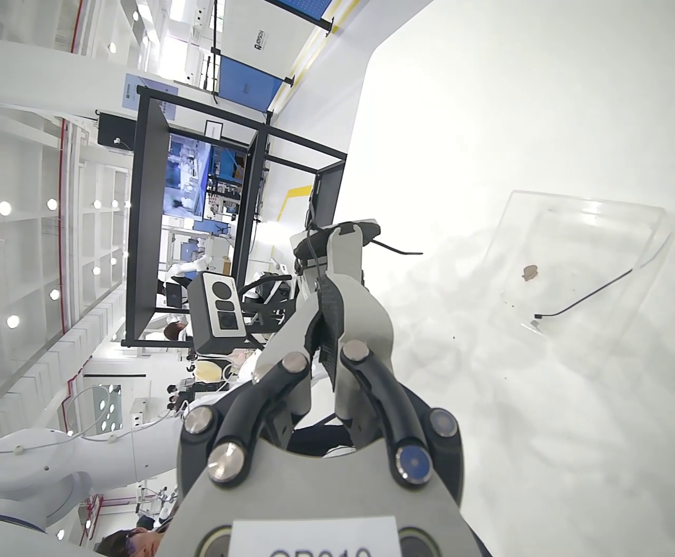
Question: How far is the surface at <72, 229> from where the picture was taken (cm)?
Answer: 338.8

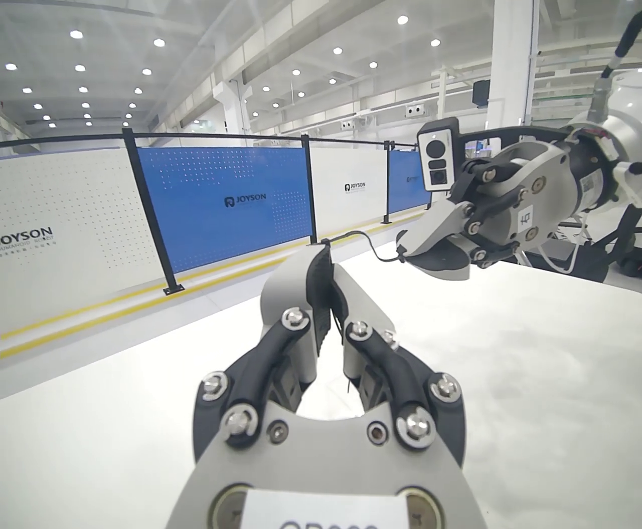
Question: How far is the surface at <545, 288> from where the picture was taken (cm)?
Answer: 43.5

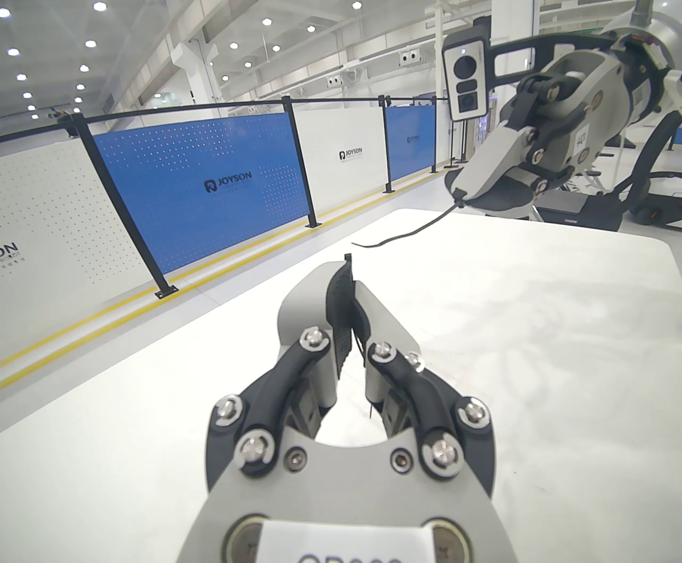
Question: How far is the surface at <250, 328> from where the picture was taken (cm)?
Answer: 36.3

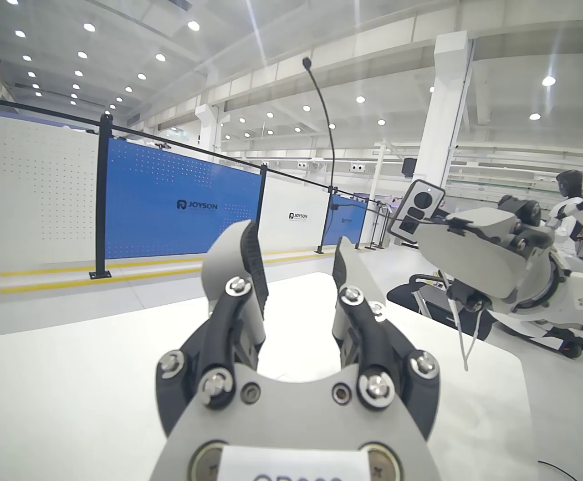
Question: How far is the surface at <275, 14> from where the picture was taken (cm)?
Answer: 382.6

